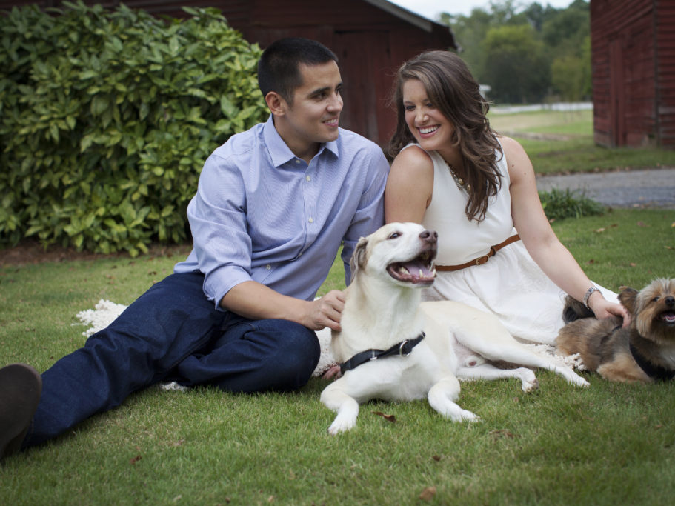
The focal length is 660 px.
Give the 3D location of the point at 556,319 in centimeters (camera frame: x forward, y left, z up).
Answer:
(420, -138, -42)

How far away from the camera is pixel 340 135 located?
4.05 meters

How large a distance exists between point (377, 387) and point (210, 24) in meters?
6.78

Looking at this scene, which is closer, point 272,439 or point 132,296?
point 272,439

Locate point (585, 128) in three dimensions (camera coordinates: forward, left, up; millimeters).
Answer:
(34320, -12727, 6385)

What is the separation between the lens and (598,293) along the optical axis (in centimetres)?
385

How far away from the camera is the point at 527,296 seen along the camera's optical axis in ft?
14.1

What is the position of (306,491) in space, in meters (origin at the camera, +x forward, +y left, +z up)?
(2.46, 0.12, -0.88)

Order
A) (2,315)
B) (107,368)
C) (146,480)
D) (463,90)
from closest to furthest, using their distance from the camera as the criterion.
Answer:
1. (146,480)
2. (107,368)
3. (463,90)
4. (2,315)

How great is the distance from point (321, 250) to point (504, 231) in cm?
121

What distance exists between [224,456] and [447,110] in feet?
7.27

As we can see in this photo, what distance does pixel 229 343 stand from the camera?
3.54 m

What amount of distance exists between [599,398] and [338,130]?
2063mm

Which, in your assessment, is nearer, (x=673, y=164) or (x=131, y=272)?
(x=131, y=272)

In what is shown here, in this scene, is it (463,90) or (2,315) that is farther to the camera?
(2,315)

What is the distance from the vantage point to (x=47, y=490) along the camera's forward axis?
2.50m

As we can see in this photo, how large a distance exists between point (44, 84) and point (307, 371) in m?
6.52

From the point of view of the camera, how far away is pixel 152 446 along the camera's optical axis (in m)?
2.90

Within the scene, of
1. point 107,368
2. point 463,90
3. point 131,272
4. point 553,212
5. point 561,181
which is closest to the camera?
point 107,368

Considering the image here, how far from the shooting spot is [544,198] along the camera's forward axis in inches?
371

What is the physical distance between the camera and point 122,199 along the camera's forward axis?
8.46 meters

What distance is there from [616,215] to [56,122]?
7416 mm

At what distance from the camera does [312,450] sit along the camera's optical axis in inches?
108
